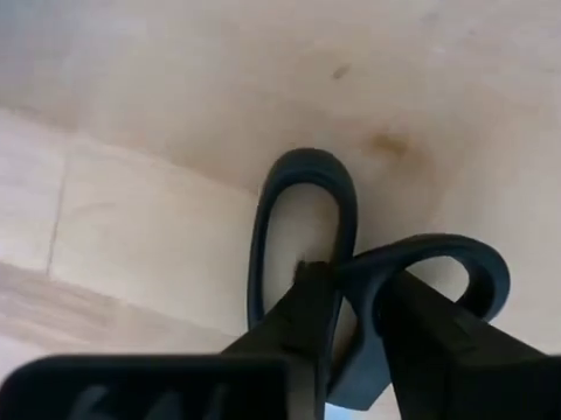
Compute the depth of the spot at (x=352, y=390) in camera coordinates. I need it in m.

0.106 m

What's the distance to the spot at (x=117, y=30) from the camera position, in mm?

82 mm

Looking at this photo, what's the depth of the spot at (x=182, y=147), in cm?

9.0 cm

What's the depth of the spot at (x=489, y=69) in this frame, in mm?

88 mm

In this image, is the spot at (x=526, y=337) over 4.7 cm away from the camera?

yes

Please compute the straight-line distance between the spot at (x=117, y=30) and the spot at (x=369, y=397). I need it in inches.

4.4 in

